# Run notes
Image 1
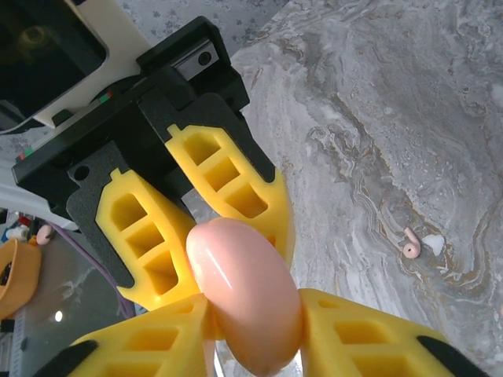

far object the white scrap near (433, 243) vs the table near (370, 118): the table
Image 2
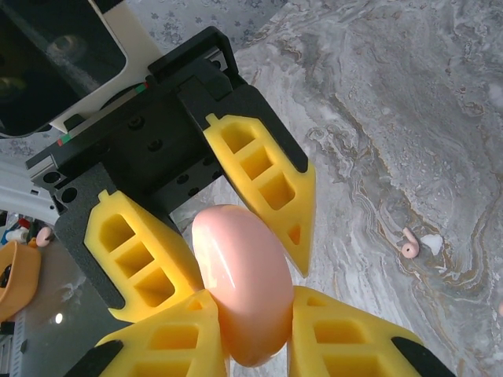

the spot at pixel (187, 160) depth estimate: 15.8 cm
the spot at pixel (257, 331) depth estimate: 7.6 cm
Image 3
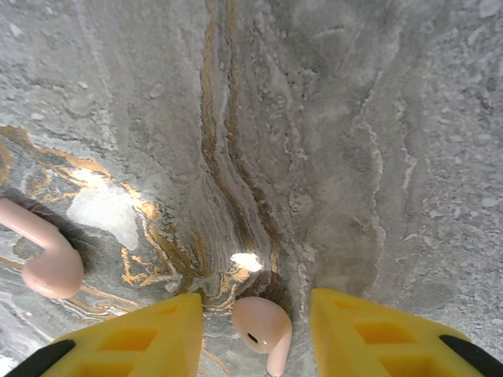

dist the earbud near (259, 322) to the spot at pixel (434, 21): 8.7 cm
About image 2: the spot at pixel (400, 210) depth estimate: 34.4 cm
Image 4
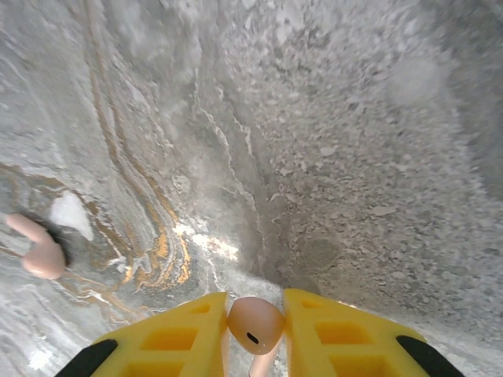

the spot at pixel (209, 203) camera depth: 10.2 cm
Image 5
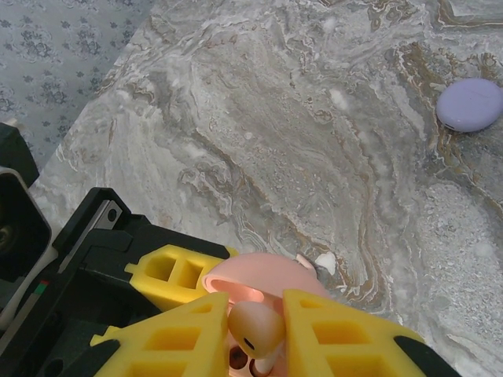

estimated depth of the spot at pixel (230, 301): 9.6 cm
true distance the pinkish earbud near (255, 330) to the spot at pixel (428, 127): 28.8 cm
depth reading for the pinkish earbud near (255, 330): 8.1 cm
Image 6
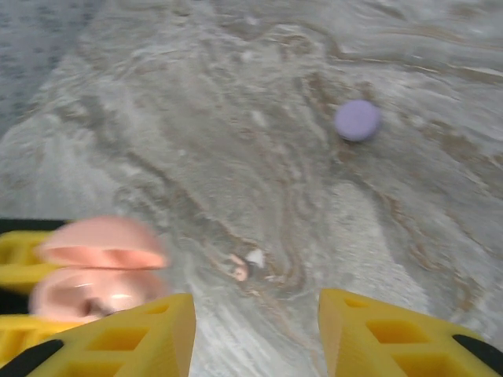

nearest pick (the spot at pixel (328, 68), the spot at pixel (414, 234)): the spot at pixel (414, 234)
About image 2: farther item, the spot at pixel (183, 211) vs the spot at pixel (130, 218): the spot at pixel (183, 211)
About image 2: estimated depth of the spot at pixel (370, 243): 34.8 cm
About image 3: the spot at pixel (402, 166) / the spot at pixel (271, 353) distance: 7.1 cm
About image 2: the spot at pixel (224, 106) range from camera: 12.5 cm
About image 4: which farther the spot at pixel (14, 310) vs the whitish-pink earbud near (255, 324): the spot at pixel (14, 310)
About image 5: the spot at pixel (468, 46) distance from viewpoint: 30.0 cm
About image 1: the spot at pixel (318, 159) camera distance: 43.0 cm
